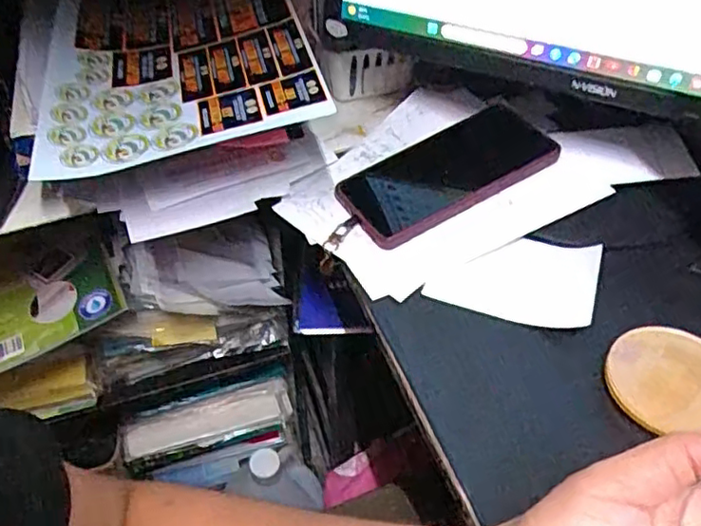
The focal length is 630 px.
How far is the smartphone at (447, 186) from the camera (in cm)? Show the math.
Opposite edges: (357, 222), (534, 127)
Real span across the view ≈ 16.3 cm
Span in pixels = sqrt((534 - 357)^2 + (222 - 127)^2) = 201 px
Distance = focal length * real span / span in pixels = 630 * 16.3 / 201 = 51.1 cm
